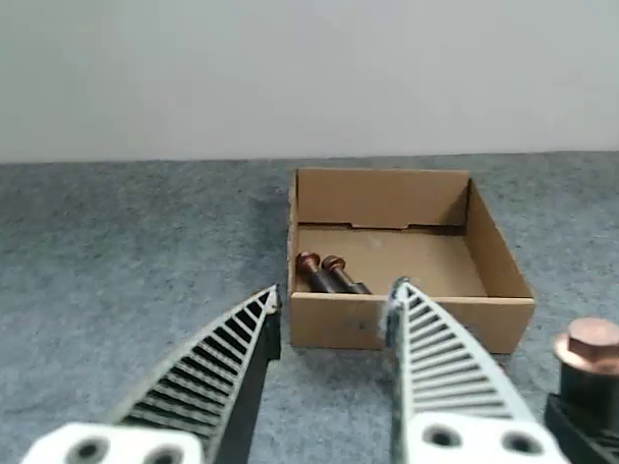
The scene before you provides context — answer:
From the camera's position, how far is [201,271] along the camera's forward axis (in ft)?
1.204

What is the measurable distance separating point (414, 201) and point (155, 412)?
34.4 centimetres

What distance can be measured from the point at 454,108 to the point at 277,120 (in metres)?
0.195

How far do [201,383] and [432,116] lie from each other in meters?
0.471

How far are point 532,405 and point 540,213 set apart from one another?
224 millimetres

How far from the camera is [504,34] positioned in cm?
46.3

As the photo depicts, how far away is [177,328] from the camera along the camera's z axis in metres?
0.321

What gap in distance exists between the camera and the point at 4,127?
46.3 centimetres

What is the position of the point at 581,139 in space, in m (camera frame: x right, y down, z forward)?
(0.323, -0.109, 0.548)

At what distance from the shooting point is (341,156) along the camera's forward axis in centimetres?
52.6

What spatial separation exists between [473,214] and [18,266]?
371 millimetres

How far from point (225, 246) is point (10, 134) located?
10.67 inches

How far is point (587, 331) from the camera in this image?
5.36 inches

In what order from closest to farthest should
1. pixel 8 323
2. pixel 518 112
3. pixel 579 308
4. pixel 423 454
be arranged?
pixel 423 454 → pixel 8 323 → pixel 579 308 → pixel 518 112

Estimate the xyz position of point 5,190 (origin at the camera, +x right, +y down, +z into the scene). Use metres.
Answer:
(-0.295, -0.040, 0.444)

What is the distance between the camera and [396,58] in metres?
0.466

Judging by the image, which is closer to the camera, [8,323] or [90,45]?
[8,323]

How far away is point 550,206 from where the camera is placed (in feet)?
1.506

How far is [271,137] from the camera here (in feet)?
1.650

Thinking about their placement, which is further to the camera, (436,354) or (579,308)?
(579,308)

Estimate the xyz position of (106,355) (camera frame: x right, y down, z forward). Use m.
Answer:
(-0.133, 0.081, 0.302)

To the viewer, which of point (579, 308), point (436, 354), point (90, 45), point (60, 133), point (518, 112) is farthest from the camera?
point (518, 112)

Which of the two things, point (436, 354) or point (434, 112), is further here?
point (434, 112)
